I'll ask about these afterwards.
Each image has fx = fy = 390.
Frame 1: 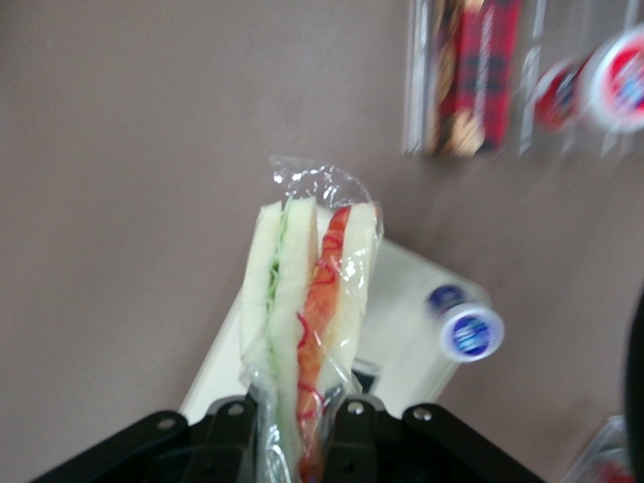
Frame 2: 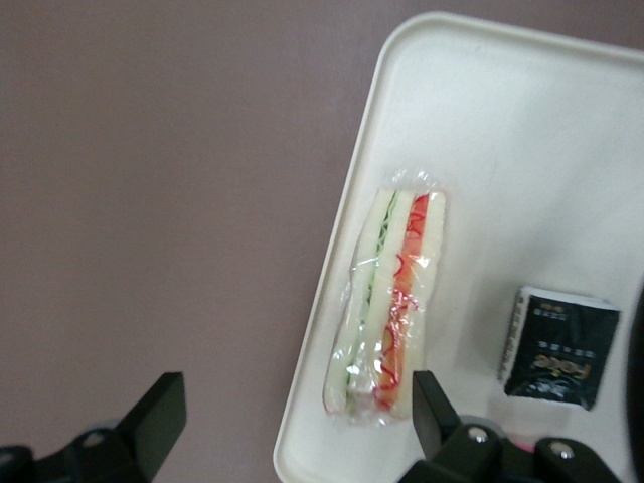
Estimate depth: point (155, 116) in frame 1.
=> 41 centimeters
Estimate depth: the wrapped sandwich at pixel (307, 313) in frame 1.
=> 14 centimeters
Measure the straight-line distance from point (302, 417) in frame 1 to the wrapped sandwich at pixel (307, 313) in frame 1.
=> 3 centimeters
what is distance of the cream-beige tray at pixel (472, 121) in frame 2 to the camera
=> 25 centimeters
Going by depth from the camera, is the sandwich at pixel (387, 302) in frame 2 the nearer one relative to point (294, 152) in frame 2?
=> yes
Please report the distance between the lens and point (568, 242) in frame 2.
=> 25 centimeters
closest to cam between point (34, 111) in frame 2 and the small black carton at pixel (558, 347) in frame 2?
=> the small black carton at pixel (558, 347) in frame 2
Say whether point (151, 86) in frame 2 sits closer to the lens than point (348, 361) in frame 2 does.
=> no
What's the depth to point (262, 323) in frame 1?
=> 14 centimeters
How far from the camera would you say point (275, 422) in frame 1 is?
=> 12 centimeters
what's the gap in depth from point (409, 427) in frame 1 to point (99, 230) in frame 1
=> 34 centimeters
